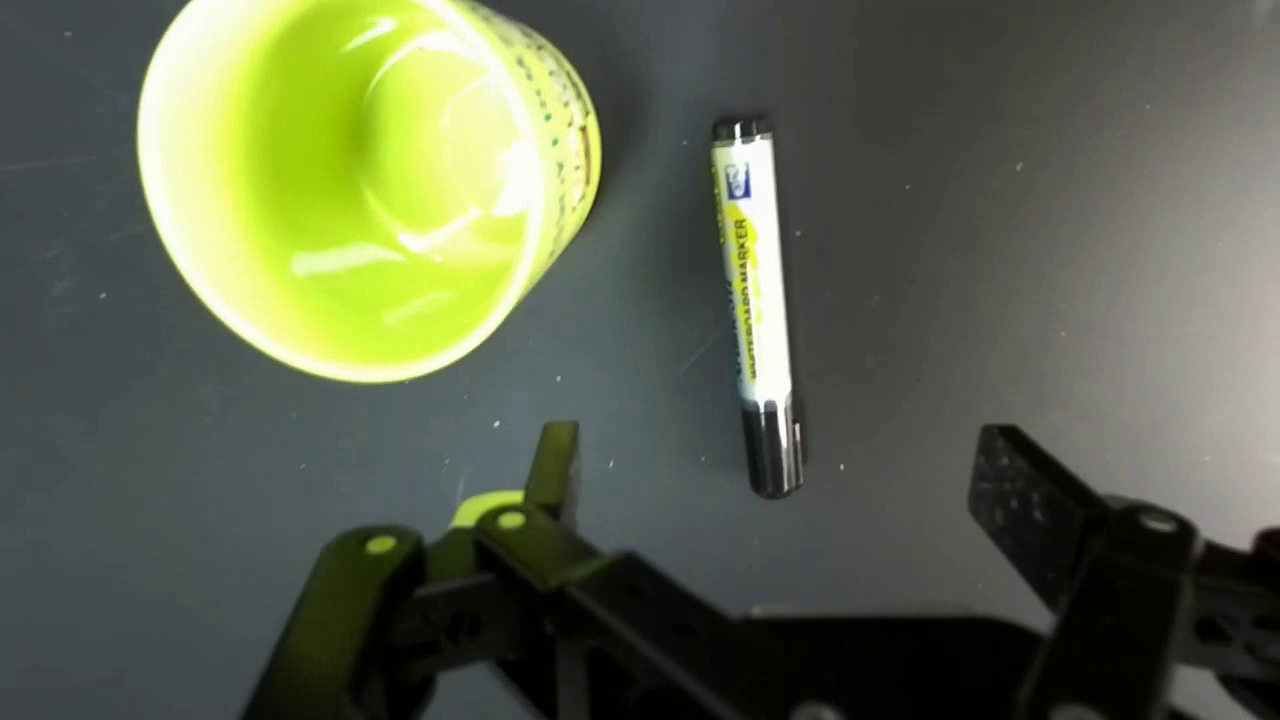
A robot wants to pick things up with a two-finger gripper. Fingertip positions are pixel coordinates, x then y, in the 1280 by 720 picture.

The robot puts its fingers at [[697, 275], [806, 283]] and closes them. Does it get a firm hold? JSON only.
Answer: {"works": true}

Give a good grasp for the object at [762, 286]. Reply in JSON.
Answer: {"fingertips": [[699, 322], [815, 308]]}

